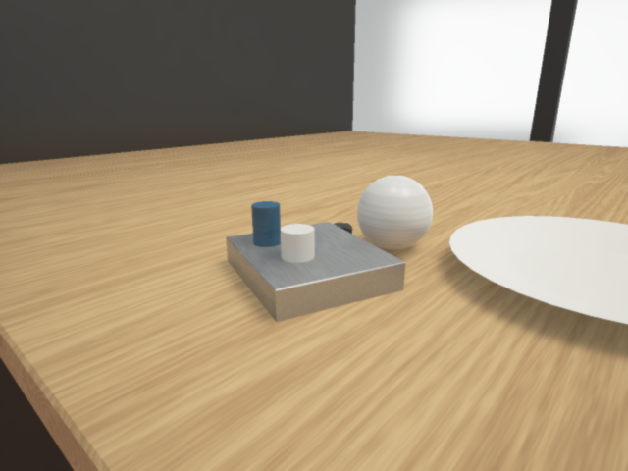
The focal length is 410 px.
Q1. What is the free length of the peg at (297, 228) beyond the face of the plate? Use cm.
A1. 2 cm

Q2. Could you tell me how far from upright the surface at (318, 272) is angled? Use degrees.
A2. 90°

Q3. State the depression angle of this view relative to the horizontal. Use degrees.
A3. 18°

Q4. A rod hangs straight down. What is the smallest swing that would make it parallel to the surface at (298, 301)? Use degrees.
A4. 0°

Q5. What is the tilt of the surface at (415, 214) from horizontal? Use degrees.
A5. 78°

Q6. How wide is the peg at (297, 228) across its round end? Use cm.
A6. 2 cm

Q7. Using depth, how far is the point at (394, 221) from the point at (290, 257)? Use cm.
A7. 8 cm

